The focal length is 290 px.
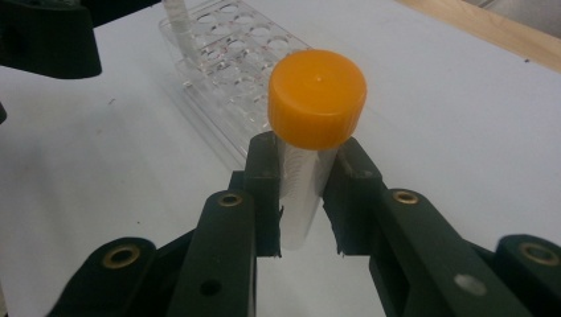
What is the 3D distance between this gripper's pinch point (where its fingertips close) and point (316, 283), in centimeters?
10.9

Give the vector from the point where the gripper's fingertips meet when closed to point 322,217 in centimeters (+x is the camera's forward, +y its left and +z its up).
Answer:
(10.4, -2.3, -3.5)

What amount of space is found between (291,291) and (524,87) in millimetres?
296

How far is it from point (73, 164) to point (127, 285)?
258mm

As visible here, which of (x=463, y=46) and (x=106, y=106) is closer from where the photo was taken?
(x=106, y=106)

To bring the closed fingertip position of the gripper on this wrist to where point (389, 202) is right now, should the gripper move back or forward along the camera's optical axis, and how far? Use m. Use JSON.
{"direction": "back", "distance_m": 0.041}

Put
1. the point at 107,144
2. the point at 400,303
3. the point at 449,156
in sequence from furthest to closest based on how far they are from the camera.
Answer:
the point at 107,144 → the point at 449,156 → the point at 400,303

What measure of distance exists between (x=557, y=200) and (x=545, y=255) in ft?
0.73

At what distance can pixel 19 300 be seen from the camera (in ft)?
0.63

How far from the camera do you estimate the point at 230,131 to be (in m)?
0.27

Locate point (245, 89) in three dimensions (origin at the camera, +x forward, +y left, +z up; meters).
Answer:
(0.200, 0.024, 0.049)

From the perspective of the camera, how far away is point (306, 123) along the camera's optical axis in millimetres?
53

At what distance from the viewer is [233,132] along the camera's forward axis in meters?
0.27

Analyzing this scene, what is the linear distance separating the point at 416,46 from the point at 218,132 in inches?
9.50

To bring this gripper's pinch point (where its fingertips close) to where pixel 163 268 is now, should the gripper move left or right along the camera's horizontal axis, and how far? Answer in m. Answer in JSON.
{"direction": "left", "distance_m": 0.034}

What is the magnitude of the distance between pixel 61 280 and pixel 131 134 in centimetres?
13.1

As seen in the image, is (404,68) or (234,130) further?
(404,68)

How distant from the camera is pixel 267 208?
7.5 cm

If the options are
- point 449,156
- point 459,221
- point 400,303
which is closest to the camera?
point 400,303

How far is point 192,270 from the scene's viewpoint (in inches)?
2.00

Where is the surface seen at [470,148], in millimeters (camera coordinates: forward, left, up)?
(244, -163, 9)

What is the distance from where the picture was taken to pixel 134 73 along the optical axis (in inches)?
12.63

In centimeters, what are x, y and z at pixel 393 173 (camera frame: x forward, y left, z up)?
(23.4, -9.3, -1.2)

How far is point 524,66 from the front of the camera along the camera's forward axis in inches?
11.67

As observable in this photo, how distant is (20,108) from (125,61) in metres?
0.11

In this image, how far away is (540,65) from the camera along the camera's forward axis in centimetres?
29.6

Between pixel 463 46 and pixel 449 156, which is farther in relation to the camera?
pixel 463 46
